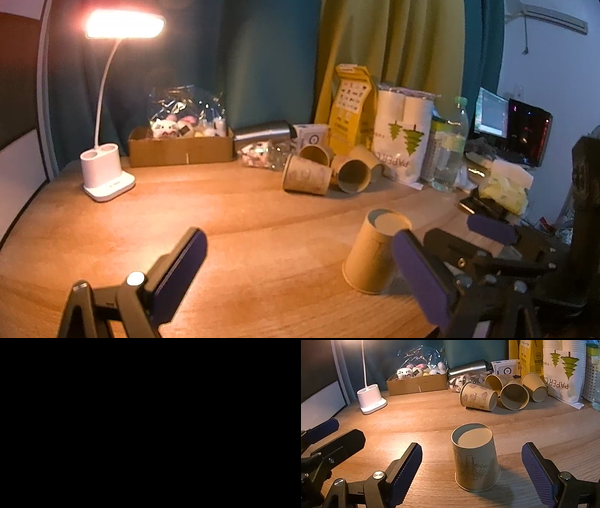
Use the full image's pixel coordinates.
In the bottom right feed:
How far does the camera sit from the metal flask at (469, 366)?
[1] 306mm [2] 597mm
[2]
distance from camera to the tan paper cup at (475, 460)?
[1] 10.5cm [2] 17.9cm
[2]
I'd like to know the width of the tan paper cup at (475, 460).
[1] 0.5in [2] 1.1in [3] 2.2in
[3]
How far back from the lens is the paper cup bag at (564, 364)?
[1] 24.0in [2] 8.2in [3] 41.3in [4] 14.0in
[4]
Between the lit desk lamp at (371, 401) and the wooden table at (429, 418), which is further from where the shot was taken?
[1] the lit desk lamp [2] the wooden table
[1]
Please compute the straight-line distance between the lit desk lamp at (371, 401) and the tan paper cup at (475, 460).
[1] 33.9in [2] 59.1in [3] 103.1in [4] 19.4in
[4]
